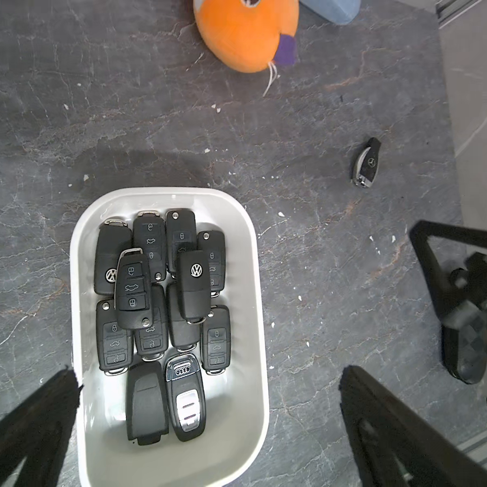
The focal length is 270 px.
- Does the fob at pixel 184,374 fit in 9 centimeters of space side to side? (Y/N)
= Y
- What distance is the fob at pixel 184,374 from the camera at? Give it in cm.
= 28.1
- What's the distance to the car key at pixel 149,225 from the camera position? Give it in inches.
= 11.0
